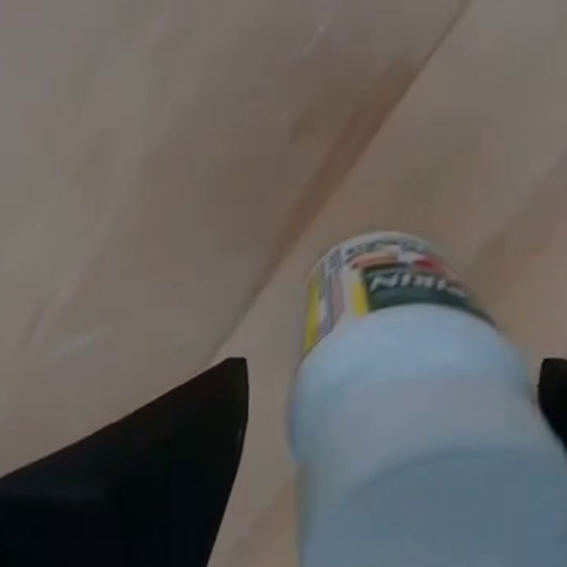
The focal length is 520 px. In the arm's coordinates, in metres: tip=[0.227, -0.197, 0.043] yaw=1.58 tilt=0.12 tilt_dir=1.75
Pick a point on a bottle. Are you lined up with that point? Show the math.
Bottle: pixel (388, 479)
Going straight down, the gripper lands at: (402, 382)
Error right in the image: about -0.011 m
Error up in the image: about 0.010 m (as if seen from straight overhead; perspective puts the point's pixel below the landing spot)
Image right, in the arm's axes = (cos(yaw), sin(yaw)) = (cos(1.58), sin(1.58)) = (-0.009, 1.000)
Image up, in the arm's axes = (-sin(yaw), cos(yaw)) = (-1.000, -0.009)
Move = error right * image right + error up * image up = -0.011 * (-0.009, 1.000) + 0.010 * (-1.000, -0.009) = (-0.010, -0.011) m
New position = tip + move = (0.227, -0.197) + (-0.010, -0.011) = (0.217, -0.208) m
Distance to move = sqrt((-0.010)^2 + (-0.011)^2) = 0.015 m
Lined up (within 0.02 m)? 0.015 < 0.02, so yes
